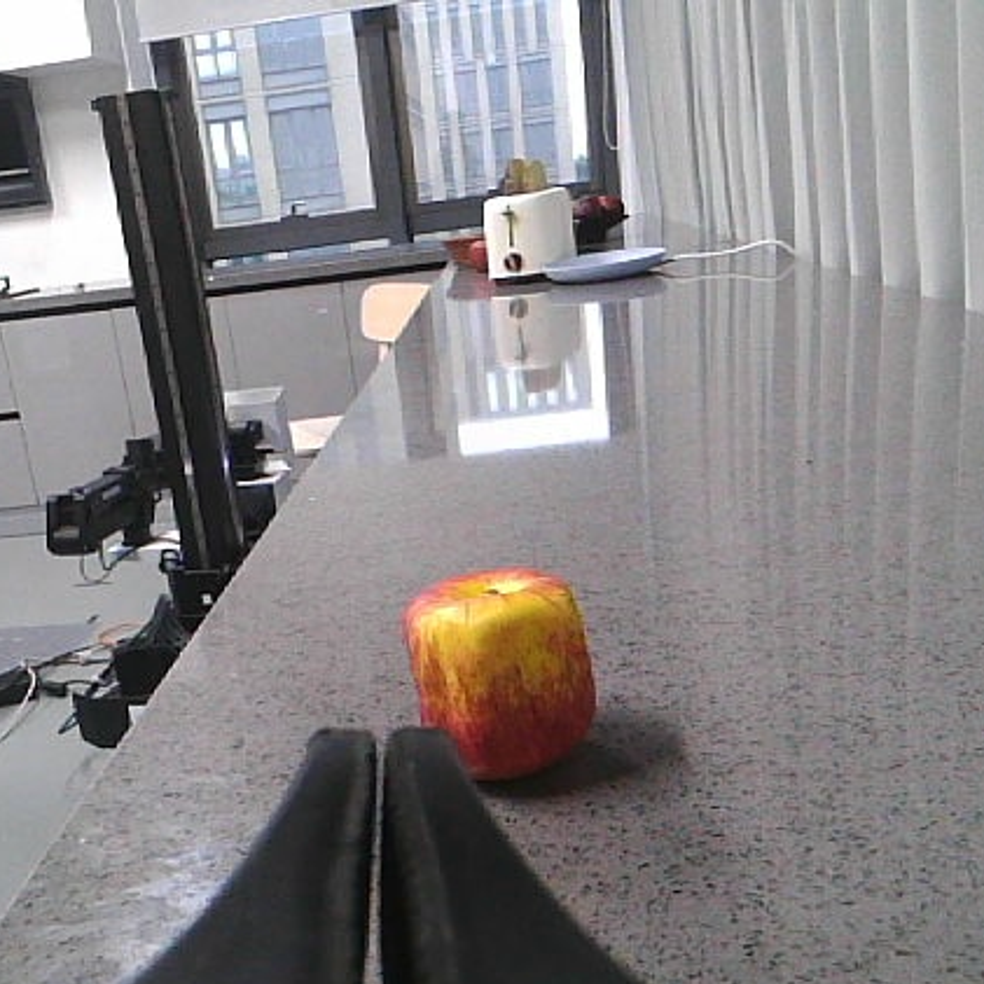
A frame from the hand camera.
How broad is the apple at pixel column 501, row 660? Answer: 5.8 cm
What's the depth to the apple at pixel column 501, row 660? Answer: 37.4 cm
